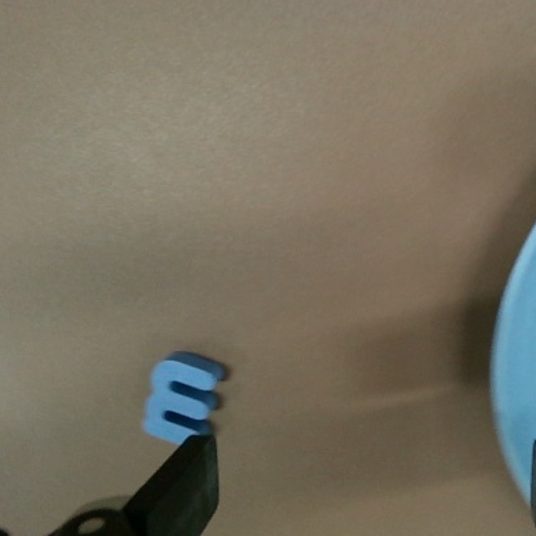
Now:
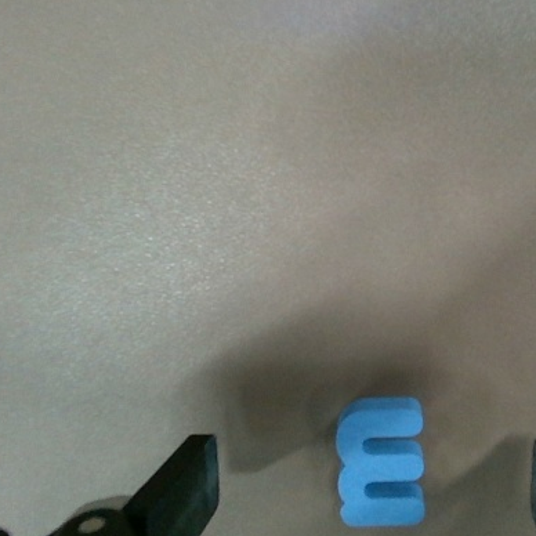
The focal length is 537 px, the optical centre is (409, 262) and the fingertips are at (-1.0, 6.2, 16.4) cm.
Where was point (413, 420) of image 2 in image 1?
[208, 380]
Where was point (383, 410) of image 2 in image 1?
[190, 366]
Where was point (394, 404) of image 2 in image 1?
[199, 364]
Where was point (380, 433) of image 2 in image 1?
[182, 380]
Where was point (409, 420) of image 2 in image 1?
[204, 379]
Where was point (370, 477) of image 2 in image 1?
[169, 406]
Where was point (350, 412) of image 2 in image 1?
[168, 359]
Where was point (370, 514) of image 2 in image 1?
[161, 431]
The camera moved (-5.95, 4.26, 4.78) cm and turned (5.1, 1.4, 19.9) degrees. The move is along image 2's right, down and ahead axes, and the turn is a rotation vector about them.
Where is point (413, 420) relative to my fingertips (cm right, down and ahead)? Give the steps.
In image 1: (208, 380)
Lens distortion: small
With the camera's turn undone = (208, 380) rotated by (-5.1, -1.4, -19.9) degrees = (250, 498)
Disparity in x = 250 - 413 = -163 px
Pixels from centre = 250 - 409 = -159 px
Depth = (focal length * move right - pixels from centre * move ahead) / disparity = (537 * (-5.95) - (-159) * 4.78) / (-163) = (-3195.15 - (-760.02)) / (-163) = -2435.13 / (-163) = 14.9 cm
Right of the camera = (x - centre x) * depth / focal length = (413 - 409) * 14.9 / 537 = 0.1 cm
Down from the camera = (y - centre y) * depth / focal length = (420 - 262) * 14.9 / 537 = 4.4 cm
Offset = (right, down, depth) - fingertips = (0.1, 4.4, 14.9) - (-1.0, 6.2, 16.4) = (1.1, -1.8, -1.5) cm
Would the fingertips close on that exact spot? no
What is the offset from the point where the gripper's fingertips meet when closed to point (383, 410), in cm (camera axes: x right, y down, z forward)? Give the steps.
In image 1: (190, 366)
Lens distortion: small
With the camera's turn undone = (190, 366) rotated by (-5.1, -1.4, -19.9) degrees = (227, 491)
Disparity in x = 227 - 383 = -156 px
Pixels from centre = 227 - 409 = -182 px
Depth = (focal length * move right - pixels from centre * move ahead) / disparity = (537 * (-5.95) - (-182) * 4.78) / (-156) = (-3195.15 - (-869.96)) / (-156) = -2325.19 / (-156) = 14.9 cm
Right of the camera = (x - centre x) * depth / focal length = (383 - 409) * 14.9 / 537 = -0.7 cm
Down from the camera = (y - centre y) * depth / focal length = (410 - 262) * 14.9 / 537 = 4.1 cm
Offset = (right, down, depth) - fingertips = (-0.7, 4.1, 14.9) - (-1.0, 6.2, 16.4) = (0.3, -2.1, -1.5) cm
Would the fingertips close on that exact spot? no
